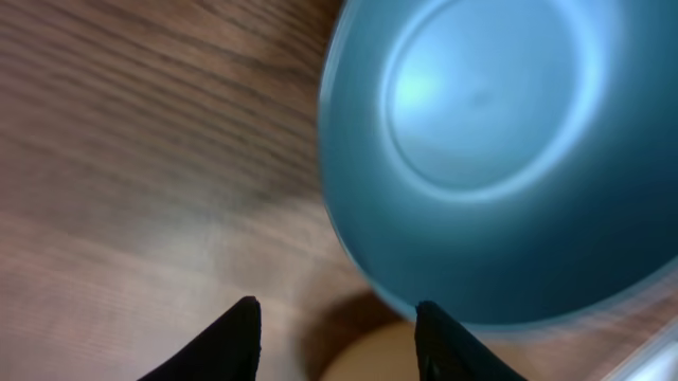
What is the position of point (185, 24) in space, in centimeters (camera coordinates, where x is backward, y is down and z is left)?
(-13.7, -6.7, 6.2)

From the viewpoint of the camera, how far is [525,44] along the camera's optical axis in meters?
0.152

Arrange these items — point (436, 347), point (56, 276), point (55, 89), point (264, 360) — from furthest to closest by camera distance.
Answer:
point (264, 360) > point (56, 276) > point (55, 89) > point (436, 347)

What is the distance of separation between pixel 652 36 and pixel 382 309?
188 mm

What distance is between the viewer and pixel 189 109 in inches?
5.92

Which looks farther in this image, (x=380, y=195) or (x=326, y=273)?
(x=326, y=273)

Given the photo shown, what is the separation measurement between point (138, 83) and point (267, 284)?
119 mm

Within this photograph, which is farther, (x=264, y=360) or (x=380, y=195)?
(x=264, y=360)

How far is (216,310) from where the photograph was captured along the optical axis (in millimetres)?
199

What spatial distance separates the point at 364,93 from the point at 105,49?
106mm

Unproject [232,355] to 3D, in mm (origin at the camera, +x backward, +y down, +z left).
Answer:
(-72, 34, 23)

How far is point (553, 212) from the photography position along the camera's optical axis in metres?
0.169

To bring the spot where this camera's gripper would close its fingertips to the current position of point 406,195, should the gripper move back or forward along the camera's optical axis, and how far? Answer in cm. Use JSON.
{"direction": "forward", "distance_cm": 7.3}

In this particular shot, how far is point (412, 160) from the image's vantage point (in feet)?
0.549

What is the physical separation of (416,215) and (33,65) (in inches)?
6.88

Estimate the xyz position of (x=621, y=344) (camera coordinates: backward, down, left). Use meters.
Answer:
(-0.260, 0.117, -0.214)

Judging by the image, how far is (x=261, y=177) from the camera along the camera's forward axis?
6.60 inches

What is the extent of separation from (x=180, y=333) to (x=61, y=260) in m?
0.074

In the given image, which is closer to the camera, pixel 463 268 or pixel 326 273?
pixel 463 268

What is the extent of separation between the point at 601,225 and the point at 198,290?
20.7cm

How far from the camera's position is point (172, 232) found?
6.85 inches

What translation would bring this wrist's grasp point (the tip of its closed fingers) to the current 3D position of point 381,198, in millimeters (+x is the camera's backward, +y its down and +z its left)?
(-65, -31, -20)

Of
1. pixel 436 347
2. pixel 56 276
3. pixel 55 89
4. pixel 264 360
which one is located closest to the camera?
pixel 436 347

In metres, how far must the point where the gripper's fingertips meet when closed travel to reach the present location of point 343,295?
0.114

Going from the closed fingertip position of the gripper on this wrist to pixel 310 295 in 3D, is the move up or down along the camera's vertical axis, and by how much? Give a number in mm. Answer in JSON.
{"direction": "down", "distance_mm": 27}

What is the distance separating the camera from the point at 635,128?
0.508 ft

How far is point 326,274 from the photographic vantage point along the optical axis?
19.7 centimetres
